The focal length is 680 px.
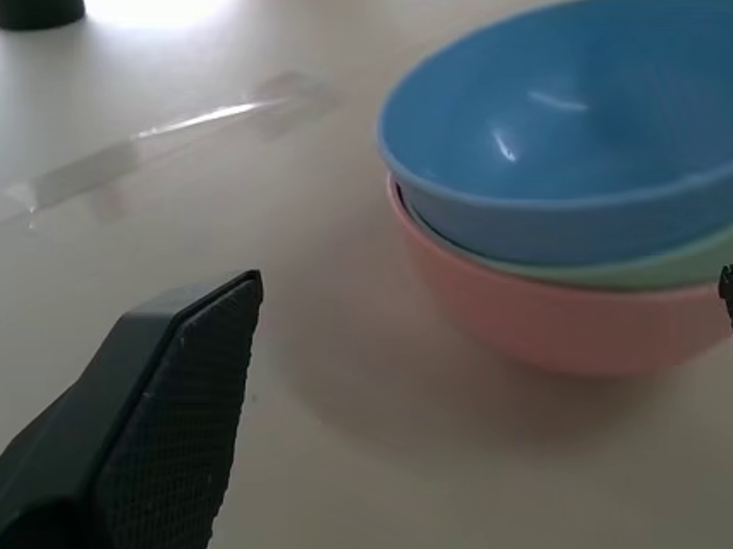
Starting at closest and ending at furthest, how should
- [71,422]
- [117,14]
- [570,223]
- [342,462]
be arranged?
[71,422], [570,223], [342,462], [117,14]

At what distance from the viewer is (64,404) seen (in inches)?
2.71

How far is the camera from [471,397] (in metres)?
0.216

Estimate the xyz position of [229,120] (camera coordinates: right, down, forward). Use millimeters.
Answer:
(-74, -83, 378)

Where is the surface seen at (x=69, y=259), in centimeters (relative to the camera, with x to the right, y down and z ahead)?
(-11.7, -0.6, 28.6)

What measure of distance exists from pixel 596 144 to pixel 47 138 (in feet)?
0.914

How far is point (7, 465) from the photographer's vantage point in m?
0.065

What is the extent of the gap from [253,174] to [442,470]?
188 mm

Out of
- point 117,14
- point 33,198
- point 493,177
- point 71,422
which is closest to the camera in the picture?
point 71,422

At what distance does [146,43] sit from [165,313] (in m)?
0.444

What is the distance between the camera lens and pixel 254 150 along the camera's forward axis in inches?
13.83

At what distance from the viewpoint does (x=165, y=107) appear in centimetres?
39.5

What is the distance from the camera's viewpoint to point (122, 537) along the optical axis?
0.064 meters

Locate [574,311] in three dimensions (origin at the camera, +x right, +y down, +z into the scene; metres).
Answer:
(0.052, 0.009, 0.168)

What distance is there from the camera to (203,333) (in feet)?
0.270

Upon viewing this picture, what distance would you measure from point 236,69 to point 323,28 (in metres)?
0.090

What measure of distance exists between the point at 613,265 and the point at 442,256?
0.047 m

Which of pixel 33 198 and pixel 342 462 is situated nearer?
pixel 342 462

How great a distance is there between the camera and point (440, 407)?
21.4cm

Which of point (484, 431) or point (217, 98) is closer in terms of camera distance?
point (484, 431)

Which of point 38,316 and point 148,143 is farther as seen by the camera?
point 148,143

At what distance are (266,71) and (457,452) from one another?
304 millimetres

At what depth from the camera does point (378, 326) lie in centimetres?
24.3
